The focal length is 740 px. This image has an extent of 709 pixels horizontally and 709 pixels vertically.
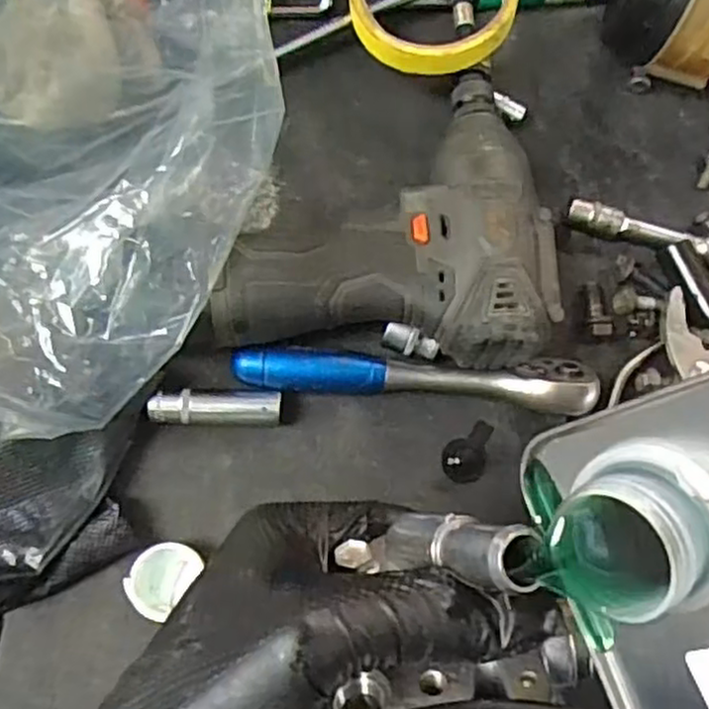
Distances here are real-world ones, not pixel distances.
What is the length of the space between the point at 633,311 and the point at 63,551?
30.5 centimetres

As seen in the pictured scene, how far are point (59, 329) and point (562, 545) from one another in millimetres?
223

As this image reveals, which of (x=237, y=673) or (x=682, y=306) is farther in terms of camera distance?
(x=682, y=306)

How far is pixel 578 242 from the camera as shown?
405 millimetres

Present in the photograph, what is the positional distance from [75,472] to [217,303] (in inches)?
4.22

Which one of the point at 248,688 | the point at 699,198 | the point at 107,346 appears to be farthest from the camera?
the point at 699,198

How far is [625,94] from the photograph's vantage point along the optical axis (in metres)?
0.42

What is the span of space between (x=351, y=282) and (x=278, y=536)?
0.485ft

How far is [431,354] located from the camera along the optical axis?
370mm

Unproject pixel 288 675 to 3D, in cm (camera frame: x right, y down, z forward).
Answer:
(-1.6, 7.9, 18.0)

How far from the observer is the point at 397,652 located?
190 millimetres

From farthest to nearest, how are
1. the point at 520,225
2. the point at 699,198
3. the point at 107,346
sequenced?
1. the point at 699,198
2. the point at 520,225
3. the point at 107,346

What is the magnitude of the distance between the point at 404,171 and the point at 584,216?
100 millimetres

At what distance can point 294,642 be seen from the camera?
0.18m

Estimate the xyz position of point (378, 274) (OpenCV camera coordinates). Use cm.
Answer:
(1.1, -3.7, 34.7)

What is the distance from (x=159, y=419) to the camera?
0.35 m

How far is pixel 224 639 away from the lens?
0.20 meters

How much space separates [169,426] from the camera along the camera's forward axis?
361 mm

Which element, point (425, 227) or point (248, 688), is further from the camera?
point (425, 227)

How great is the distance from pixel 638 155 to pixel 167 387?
286 mm

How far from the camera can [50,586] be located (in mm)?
341

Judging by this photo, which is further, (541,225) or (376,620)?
(541,225)

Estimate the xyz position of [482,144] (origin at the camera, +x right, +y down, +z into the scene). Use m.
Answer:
(0.062, -0.101, 0.356)
